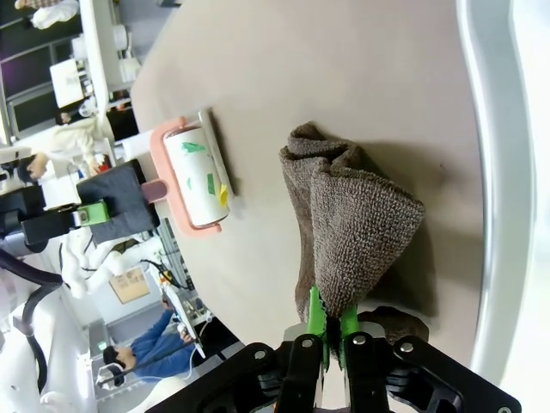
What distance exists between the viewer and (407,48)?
125mm

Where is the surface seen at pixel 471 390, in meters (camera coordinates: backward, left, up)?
(-0.064, -0.055, -0.048)

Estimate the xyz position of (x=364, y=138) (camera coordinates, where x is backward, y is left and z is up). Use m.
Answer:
(-0.171, -0.054, 0.044)

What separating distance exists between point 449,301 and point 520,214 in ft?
0.251

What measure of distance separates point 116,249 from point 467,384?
214.5 centimetres

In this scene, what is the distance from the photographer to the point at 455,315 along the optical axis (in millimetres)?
156

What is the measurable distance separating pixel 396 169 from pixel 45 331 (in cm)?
432.8

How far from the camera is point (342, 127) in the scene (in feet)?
0.600

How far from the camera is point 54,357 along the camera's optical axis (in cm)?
297.5

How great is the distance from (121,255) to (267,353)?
2.012 m

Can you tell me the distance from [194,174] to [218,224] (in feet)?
0.204

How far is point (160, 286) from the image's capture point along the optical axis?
2516 mm

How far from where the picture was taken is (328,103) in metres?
0.184

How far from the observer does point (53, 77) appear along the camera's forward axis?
3630mm

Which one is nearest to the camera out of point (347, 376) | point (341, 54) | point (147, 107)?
point (347, 376)

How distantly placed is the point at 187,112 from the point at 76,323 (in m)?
5.462

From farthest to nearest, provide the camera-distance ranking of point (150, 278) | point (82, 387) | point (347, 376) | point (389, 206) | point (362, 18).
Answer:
point (82, 387), point (150, 278), point (362, 18), point (389, 206), point (347, 376)

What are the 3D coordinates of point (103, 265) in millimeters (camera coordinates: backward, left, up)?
(-1837, 1088, -325)

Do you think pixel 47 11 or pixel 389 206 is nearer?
pixel 389 206

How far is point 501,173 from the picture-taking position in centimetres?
9.3

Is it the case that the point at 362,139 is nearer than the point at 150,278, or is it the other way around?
the point at 362,139

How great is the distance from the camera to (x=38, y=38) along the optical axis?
3.620 metres

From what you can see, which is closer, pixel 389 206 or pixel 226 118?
pixel 389 206
